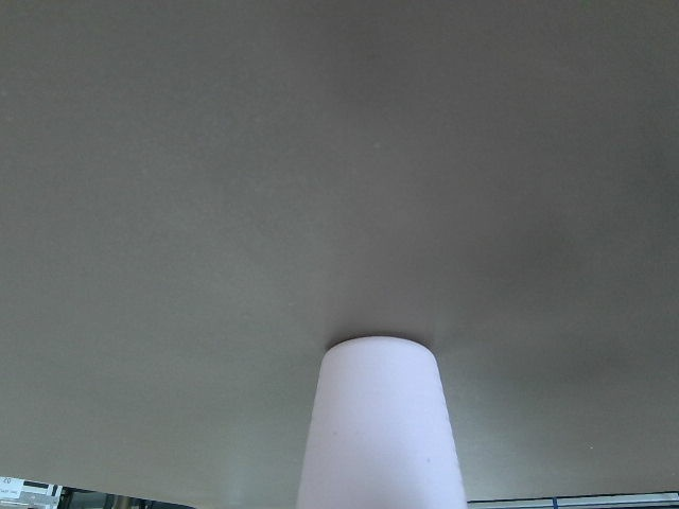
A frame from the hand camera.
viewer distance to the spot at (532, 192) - 14cm
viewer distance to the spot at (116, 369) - 28cm
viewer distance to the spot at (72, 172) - 13cm
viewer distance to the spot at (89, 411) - 37cm
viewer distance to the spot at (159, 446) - 49cm
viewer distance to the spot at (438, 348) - 24cm
